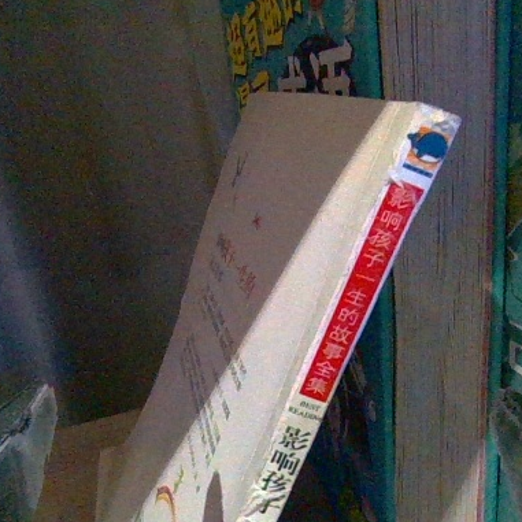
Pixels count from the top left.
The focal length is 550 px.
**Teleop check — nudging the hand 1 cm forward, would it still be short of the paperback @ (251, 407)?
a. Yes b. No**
a

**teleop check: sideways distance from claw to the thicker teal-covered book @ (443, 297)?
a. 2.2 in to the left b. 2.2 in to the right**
b

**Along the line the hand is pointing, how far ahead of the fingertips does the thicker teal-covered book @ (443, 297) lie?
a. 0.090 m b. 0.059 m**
b

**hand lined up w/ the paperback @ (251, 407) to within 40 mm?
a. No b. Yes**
b

